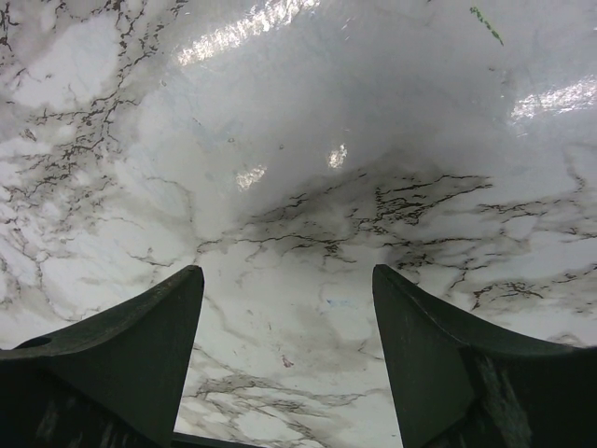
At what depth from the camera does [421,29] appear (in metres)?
0.10

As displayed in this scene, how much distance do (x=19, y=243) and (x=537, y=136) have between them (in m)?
0.29

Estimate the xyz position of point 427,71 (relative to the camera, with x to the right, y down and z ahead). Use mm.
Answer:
(38, -47, 110)

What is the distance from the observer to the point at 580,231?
122 mm

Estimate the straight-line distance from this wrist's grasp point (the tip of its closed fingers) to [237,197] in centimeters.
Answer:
4.0

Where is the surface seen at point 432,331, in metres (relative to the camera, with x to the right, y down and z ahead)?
(0.029, 0.024, 0.082)

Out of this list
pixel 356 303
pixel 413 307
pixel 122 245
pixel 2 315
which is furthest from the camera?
pixel 2 315

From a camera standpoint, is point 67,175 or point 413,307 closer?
point 413,307

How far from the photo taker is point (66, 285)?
24.9 centimetres

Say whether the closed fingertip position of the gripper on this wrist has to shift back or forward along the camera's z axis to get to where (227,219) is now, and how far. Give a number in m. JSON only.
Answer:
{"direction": "forward", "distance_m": 0.020}

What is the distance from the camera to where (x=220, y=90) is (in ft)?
0.44

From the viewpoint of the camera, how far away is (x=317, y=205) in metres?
0.15

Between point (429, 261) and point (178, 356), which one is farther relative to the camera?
point (429, 261)

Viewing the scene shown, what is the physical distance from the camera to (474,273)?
0.14 m

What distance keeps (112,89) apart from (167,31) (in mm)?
39

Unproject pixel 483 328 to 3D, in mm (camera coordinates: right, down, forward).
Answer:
(41, 23, 82)

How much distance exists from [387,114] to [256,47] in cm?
4.9

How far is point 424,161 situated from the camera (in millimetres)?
126

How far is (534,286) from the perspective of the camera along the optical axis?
139 mm

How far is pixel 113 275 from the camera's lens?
0.23m

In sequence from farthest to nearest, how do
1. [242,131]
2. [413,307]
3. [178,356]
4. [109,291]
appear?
[109,291]
[242,131]
[178,356]
[413,307]

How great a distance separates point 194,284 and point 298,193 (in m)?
0.05

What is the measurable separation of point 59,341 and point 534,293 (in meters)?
0.15

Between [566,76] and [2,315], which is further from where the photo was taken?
[2,315]

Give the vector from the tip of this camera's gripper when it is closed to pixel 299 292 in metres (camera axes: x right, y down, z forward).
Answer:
(0.005, 0.013, 0.032)

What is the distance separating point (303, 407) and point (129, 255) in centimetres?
14.7

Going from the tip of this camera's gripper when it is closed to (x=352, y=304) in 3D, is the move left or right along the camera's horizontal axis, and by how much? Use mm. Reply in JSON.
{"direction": "right", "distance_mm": 30}
